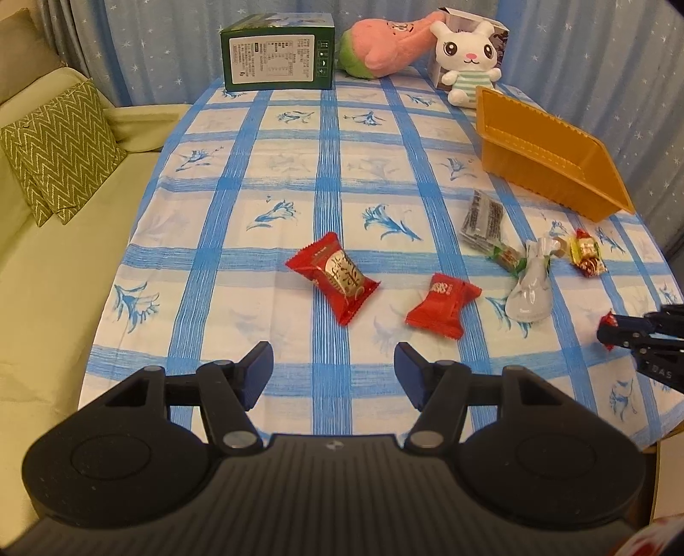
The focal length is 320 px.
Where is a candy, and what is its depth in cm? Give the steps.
Pixel: (324, 261)
Opposite edges: (307, 246), (361, 305)
Size in pixels = sqrt((361 - 307)^2 + (305 - 246)^2) = 80 px
Physical size ≈ 6.5 cm
Depth = focal length * physical size / size in pixels = 320 * 6.5 / 80 = 26.0 cm
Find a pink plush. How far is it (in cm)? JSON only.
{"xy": [381, 47], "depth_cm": 49.4}
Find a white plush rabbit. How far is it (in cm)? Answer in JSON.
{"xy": [466, 57], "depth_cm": 45.1}
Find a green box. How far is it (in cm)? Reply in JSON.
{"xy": [269, 51], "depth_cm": 45.8}
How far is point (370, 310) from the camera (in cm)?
26.4
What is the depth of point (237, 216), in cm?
32.1
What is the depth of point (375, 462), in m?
0.054
